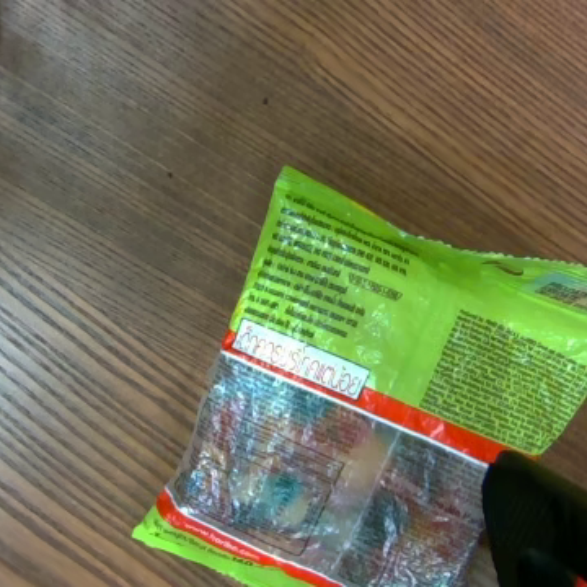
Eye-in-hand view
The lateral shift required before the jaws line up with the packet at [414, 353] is 3 in to the right.
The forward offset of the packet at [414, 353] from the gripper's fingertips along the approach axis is 4 in.
